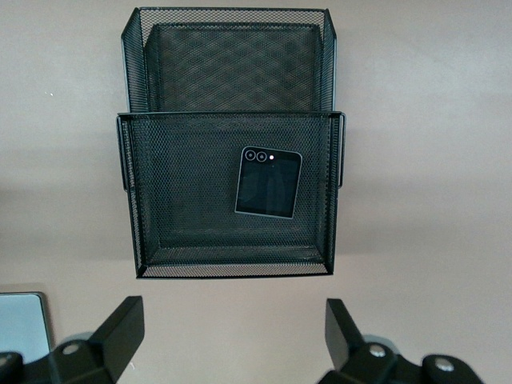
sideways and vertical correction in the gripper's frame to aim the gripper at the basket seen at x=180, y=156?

It's 11.0 cm left and 8.0 cm up.

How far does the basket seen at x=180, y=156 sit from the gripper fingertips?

36.8 cm from the fingertips.

